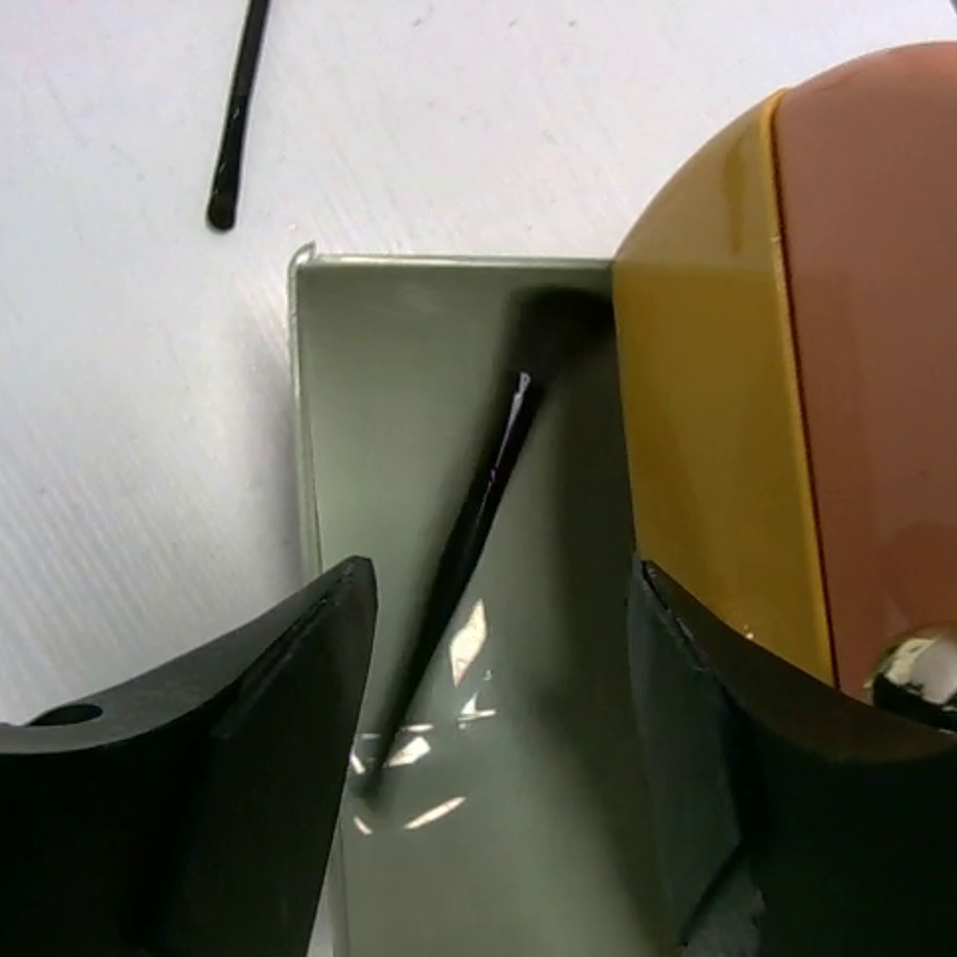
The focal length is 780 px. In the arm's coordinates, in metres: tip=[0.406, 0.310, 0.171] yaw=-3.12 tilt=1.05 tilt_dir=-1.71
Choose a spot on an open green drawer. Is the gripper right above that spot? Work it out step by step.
Open green drawer: at (397, 459)
Going straight down, the gripper lands at: (416, 588)
Error right in the picture ≈ -0.010 m
Error up in the picture ≈ 0.040 m
Picture right, in the arm's axes = (cos(yaw), sin(yaw)) = (cos(-3.12), sin(-3.12)) = (-1.000, -0.022)
Picture up, in the arm's axes = (-sin(yaw), cos(yaw)) = (0.022, -1.000)
Move = error right * picture right + error up * picture up = -0.010 * (-1.000, -0.022) + 0.040 * (0.022, -1.000) = (0.011, -0.040) m
Goal = tip + move = (0.406, 0.310) + (0.011, -0.040) = (0.417, 0.270) m
Length of the move = sqrt(0.011^2 + (-0.040)^2) = 0.041 m
Lined up (within 0.02 m)? 0.041 >= 0.02, so no
